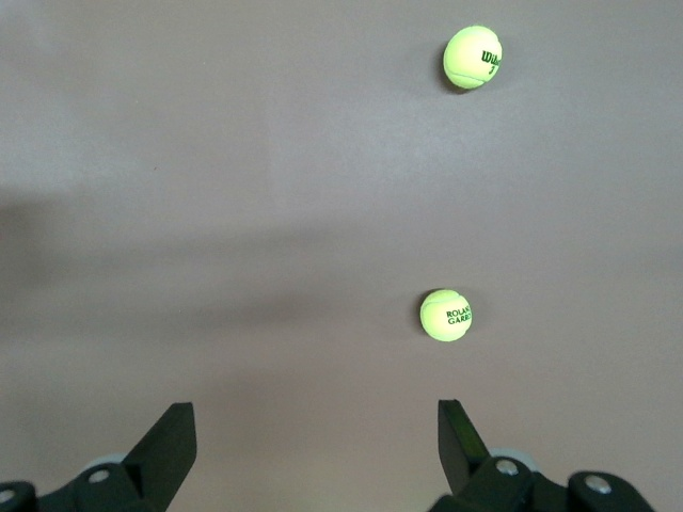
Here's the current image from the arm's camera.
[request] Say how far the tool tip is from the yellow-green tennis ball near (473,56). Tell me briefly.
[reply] Close to 446 millimetres.
